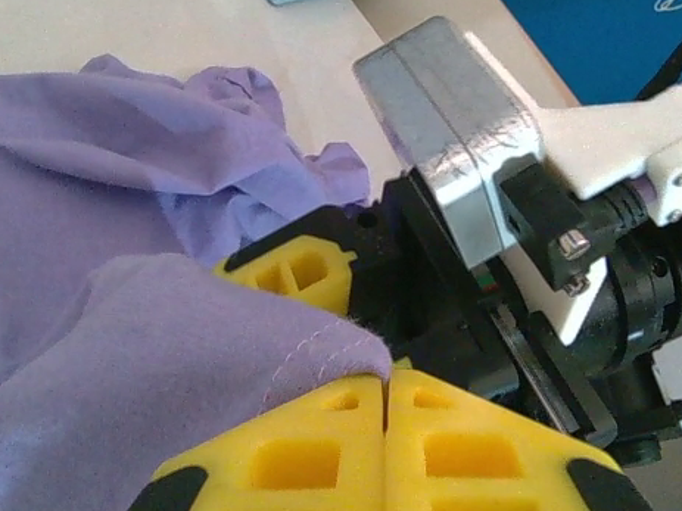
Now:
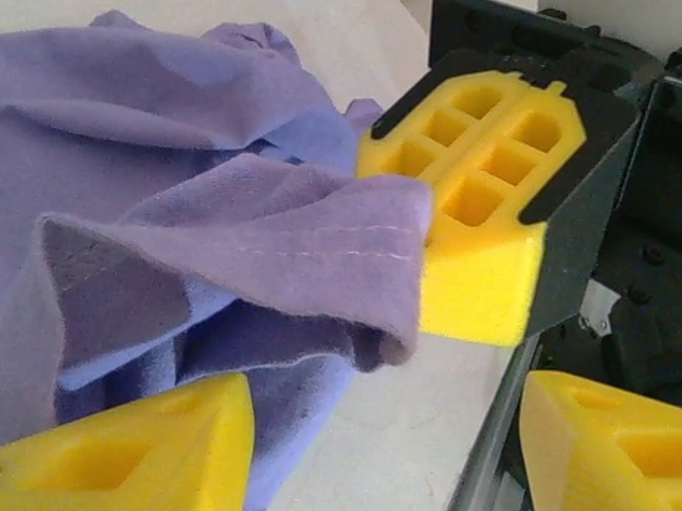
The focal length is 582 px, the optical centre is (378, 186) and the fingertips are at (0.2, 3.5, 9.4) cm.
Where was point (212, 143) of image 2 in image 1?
[184, 188]
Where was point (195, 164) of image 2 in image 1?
[167, 202]
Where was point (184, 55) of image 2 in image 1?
[166, 105]
